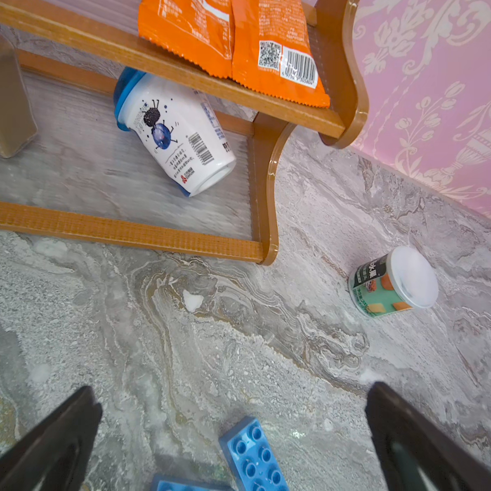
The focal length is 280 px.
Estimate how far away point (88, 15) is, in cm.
15.6
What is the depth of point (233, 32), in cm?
17.1
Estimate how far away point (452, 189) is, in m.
0.586
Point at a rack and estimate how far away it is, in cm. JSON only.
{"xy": [26, 13], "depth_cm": 13.3}
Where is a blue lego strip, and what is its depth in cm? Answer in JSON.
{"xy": [249, 455], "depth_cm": 21.9}
